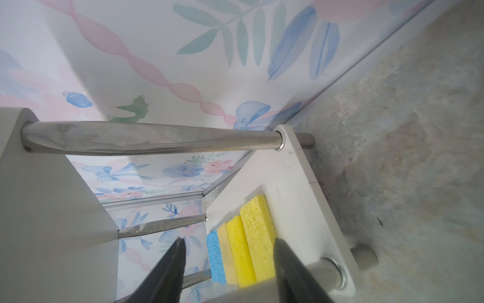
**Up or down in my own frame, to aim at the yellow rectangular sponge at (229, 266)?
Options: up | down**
down

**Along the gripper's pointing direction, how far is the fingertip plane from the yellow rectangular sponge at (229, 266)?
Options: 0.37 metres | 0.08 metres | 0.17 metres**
0.17 metres

